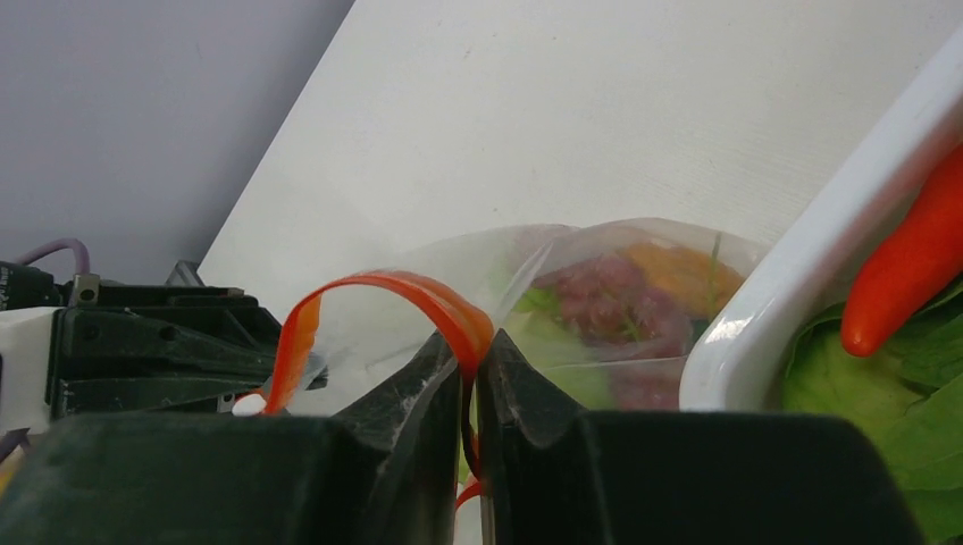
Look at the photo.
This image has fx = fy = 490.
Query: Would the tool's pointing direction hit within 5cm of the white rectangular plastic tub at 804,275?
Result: No.
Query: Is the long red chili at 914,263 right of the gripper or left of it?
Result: Going by the photo, right.
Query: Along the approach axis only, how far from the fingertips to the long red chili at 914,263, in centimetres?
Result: Approximately 3.8cm.
